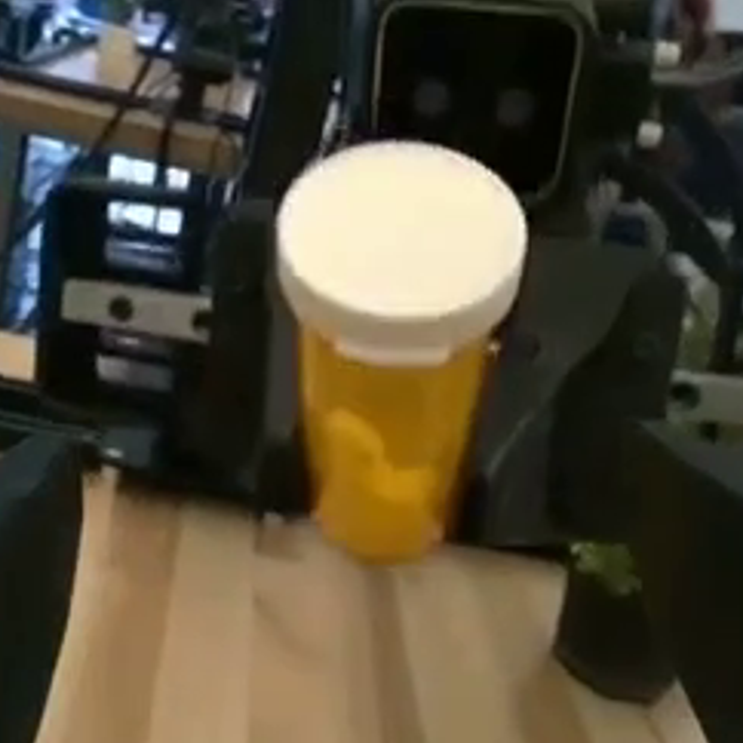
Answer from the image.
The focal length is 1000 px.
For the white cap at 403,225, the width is 26 millimeters.
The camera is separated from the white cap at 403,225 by 108 millimeters.
